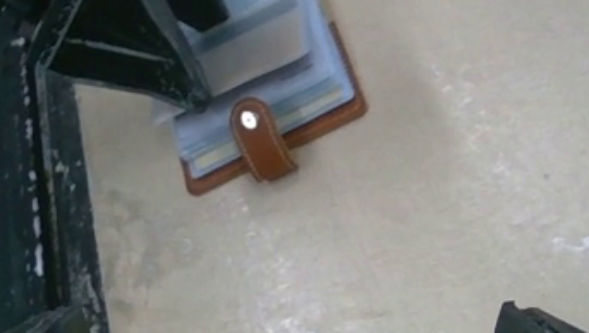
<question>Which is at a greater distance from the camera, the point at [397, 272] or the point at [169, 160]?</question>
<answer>The point at [169, 160] is the more distant one.</answer>
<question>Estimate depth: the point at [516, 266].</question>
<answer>It's roughly 30.4 centimetres from the lens.</answer>
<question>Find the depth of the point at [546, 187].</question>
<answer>I'd estimate 31.2 centimetres.</answer>
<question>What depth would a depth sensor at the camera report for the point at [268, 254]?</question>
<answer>Roughly 35.9 centimetres from the viewpoint.</answer>
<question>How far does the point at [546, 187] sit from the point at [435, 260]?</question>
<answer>My estimate is 5.6 centimetres.</answer>
